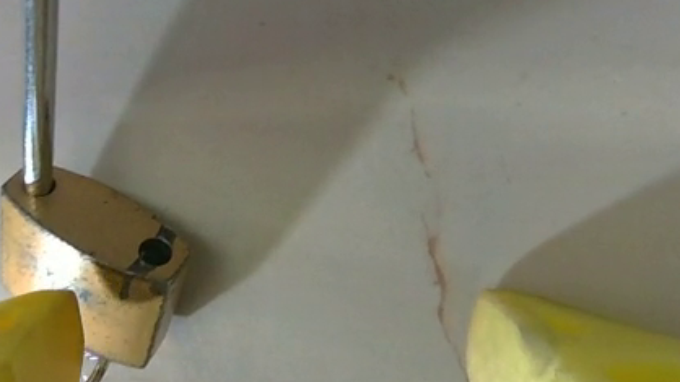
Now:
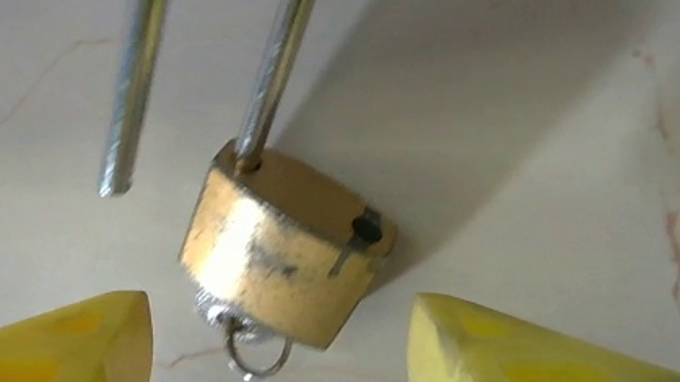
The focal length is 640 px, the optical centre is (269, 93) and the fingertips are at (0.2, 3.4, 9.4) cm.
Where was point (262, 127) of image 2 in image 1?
[42, 154]
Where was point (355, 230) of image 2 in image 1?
[141, 253]
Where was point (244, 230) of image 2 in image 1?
[38, 255]
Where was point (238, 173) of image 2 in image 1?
[29, 198]
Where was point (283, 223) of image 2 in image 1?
[67, 249]
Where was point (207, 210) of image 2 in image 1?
[7, 234]
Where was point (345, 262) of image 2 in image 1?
[130, 285]
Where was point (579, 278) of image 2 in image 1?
[357, 300]
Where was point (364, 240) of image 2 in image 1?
[148, 264]
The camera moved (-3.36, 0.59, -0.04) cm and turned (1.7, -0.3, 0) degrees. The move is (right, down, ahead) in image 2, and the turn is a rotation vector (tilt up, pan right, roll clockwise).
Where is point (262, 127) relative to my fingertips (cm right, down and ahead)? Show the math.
Same point in image 1: (42, 154)
Lens distortion: small
Without the rotation = (42, 154) rotated by (-1.7, 0.3, 0) degrees = (45, 173)
Parallax in x = 45 - 262 = -217 px
Pixels from centre = 45 - 269 = -224 px
Depth = (focal length * move right - pixels from centre * move ahead) / parallax = (640 * (-3.36) - (-224) * (-0.04)) / (-217) = (-2150.4 - 8.96) / (-217) = -2159.36 / (-217) = 10.0 cm
Right of the camera = (x - centre x) * depth / focal length = (262 - 269) * 10.0 / 640 = -0.1 cm
Down from the camera = (y - centre y) * depth / focal length = (127 - 93) * 10.0 / 640 = 0.5 cm
Offset = (right, down, depth) - fingertips = (-0.1, 0.5, 10.0) - (0.2, 3.4, 9.4) = (-0.3, -2.9, 0.6) cm
If I closed now, would that point be between the fingertips? no
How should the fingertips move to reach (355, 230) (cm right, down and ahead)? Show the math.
Same point in image 1: (141, 253)
Lens distortion: small
Without the rotation = (141, 253) rotated by (-1.7, 0.3, 0) degrees = (143, 273)
Parallax in x = 143 - 355 = -212 px
Pixels from centre = 143 - 269 = -126 px
Depth = (focal length * move right - pixels from centre * move ahead) / parallax = (640 * (-3.36) - (-126) * (-0.04)) / (-212) = (-2150.4 - 5.04) / (-212) = -2155.44 / (-212) = 10.2 cm
Right of the camera = (x - centre x) * depth / focal length = (355 - 269) * 10.2 / 640 = 1.4 cm
Down from the camera = (y - centre y) * depth / focal length = (230 - 93) * 10.2 / 640 = 2.2 cm
Offset = (right, down, depth) - fingertips = (1.4, 2.2, 10.2) - (0.2, 3.4, 9.4) = (1.2, -1.2, 0.8) cm
If I closed now, would that point be between the fingertips? maybe
